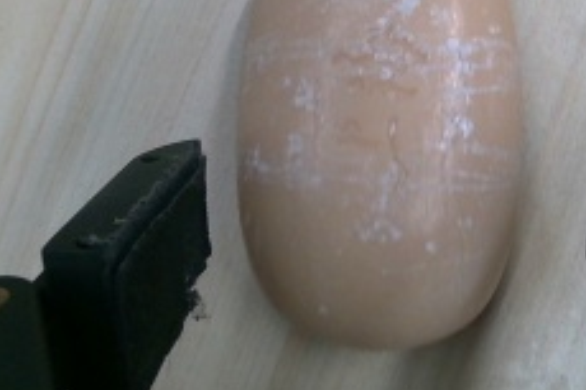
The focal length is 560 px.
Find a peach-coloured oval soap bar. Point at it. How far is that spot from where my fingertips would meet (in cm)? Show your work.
Where the fingertips would meet: at (398, 177), depth ~ 11.4 cm
Peach-coloured oval soap bar: at (380, 123), depth ~ 10.4 cm
Ahead = object depth - fingertip depth = 10.4 - 11.4 = -1.0 cm
Right of the fingertips ~ -0.4 cm
Down from the fingertips ~ -1.1 cm
Straight-line distance = sqrt(ahead**2 + right**2 + down**2) = sqrt((-1.0)**2 + (-0.4)**2 + (-1.1)**2) = 1.5 cm
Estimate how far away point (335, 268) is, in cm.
10.3
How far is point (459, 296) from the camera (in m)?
0.105
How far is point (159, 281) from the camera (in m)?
0.075
